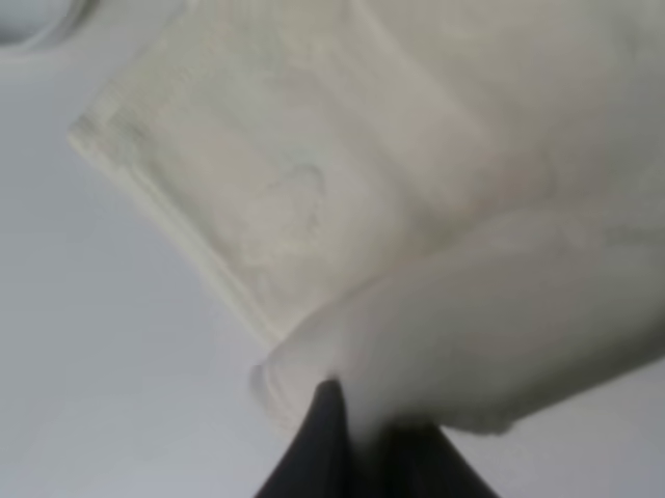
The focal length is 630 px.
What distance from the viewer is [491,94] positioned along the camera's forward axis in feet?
0.71

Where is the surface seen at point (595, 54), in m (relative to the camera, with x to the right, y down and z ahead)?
(0.085, -0.062, 0.205)

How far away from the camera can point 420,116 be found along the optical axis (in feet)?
0.73

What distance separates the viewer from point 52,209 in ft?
0.84

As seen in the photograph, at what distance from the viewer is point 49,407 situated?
25.3 centimetres

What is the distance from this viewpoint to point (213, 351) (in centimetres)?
23.2

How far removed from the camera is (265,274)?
0.23m

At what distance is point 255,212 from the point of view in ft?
0.78

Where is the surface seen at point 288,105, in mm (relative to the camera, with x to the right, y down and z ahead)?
(-16, -52, 234)

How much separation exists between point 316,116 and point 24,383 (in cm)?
15.9

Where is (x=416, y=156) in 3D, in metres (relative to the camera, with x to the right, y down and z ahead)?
(0.030, -0.032, 0.223)

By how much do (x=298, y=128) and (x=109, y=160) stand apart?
7.8 cm

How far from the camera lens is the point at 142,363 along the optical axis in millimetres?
240

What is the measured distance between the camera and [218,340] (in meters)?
0.23

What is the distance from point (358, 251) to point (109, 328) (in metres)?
0.10

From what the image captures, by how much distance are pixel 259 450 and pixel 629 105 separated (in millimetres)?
169

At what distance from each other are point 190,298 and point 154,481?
0.07 m

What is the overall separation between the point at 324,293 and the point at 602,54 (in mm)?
122
